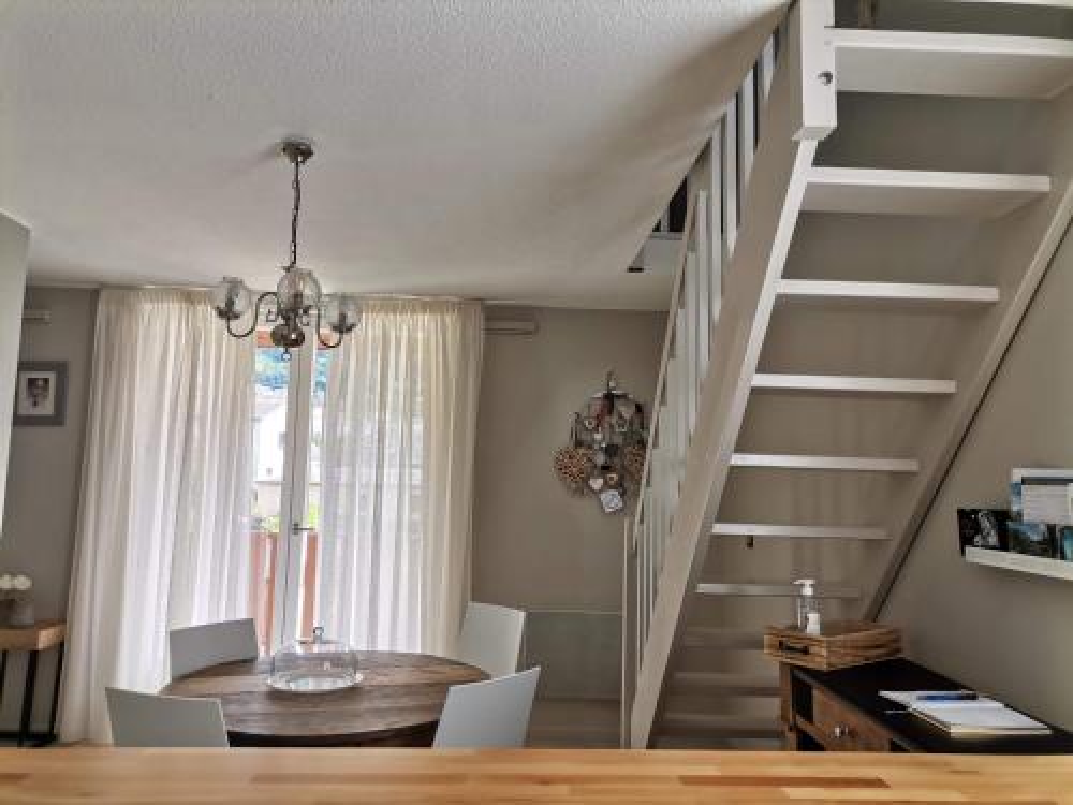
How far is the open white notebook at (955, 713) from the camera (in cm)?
150.6
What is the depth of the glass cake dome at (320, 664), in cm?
250.0
